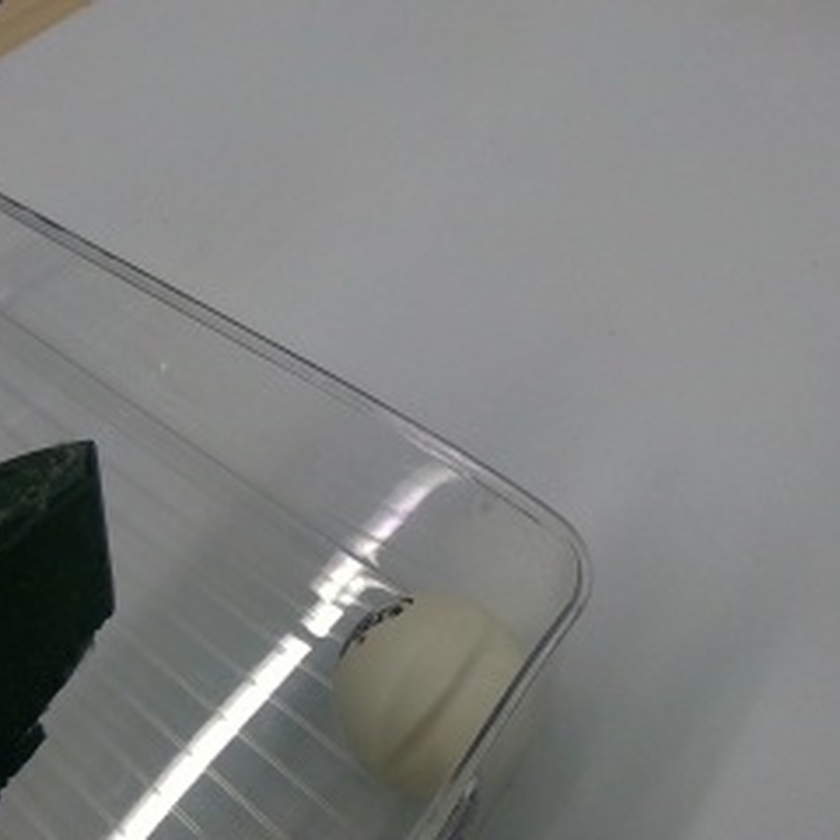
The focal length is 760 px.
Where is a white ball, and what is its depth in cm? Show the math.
Location: (432, 656)
Edge pixels: (365, 760), (466, 604)
Apparent size = √((466 − 365)² + (760 − 604)²) = 186 px
True size ≈ 3.5 cm
Distance from the camera = focal length × true size ÷ apparent size = 760 × 3.5 ÷ 186 = 14.3 cm
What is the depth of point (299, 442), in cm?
23.0
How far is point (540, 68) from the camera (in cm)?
32.8
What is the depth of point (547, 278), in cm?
25.9
